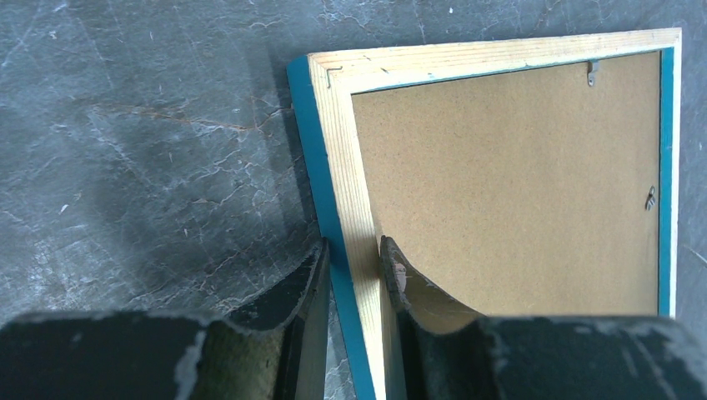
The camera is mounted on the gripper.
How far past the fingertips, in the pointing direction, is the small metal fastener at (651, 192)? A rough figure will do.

Approximately 12 centimeters

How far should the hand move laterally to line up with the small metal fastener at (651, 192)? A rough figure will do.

Right: 25 centimeters

